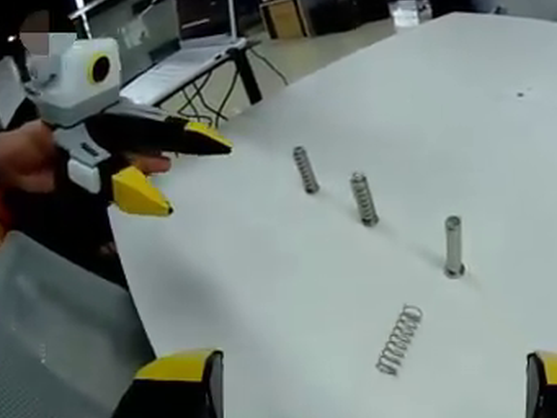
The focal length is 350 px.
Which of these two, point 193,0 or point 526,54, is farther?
point 193,0

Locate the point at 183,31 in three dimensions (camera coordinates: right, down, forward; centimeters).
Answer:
(-26.6, -44.0, 78.2)

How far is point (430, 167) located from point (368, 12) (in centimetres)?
525.0

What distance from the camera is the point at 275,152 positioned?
1.720 feet

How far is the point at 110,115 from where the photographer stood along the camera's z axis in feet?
0.935

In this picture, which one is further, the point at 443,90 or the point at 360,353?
the point at 443,90

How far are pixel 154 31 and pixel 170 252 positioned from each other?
609.7 centimetres

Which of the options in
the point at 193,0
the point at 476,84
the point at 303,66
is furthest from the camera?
the point at 303,66

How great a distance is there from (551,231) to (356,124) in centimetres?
32.8

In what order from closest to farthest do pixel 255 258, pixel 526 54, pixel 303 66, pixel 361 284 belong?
1. pixel 361 284
2. pixel 255 258
3. pixel 526 54
4. pixel 303 66

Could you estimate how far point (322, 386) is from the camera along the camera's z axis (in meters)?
0.226

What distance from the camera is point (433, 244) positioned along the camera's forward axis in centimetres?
28.2

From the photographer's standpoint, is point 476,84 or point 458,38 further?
point 458,38

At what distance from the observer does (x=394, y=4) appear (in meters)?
4.698

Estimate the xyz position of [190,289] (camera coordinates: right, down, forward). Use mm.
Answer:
(-98, 85, 361)

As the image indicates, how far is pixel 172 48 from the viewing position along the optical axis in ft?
17.331

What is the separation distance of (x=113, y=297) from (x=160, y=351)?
119 mm

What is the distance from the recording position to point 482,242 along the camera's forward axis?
0.259 m

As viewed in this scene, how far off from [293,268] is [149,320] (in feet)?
0.569

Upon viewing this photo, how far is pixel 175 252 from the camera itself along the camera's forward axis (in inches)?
16.70

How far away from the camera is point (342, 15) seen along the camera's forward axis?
447.4cm

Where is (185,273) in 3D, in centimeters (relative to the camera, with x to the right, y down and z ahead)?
(-11.0, 7.2, 38.5)
